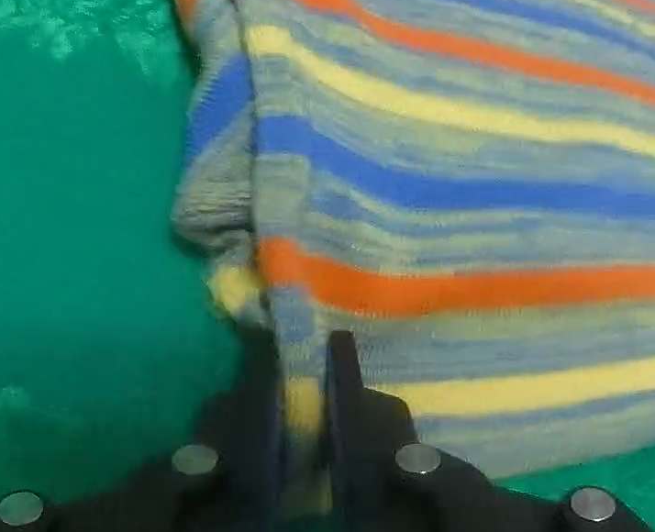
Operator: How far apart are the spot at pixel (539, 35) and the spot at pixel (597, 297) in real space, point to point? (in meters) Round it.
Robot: 0.10 m
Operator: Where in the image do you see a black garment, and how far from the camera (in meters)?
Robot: No black garment in view, so I can't say.
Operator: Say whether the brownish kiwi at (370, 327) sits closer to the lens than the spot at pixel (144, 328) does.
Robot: There isn't a brownish kiwi in this view.
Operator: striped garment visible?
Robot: yes
